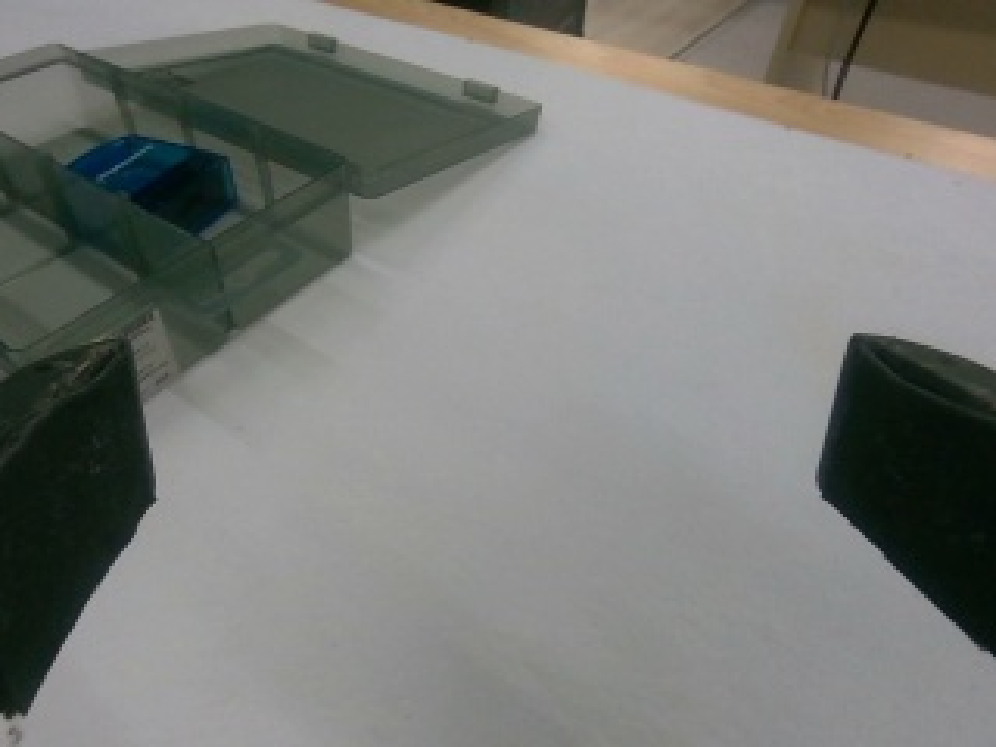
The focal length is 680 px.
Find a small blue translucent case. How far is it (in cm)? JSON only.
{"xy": [175, 178], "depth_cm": 27.7}
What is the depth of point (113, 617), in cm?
16.7
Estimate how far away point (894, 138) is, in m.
0.36
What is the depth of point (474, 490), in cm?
19.2
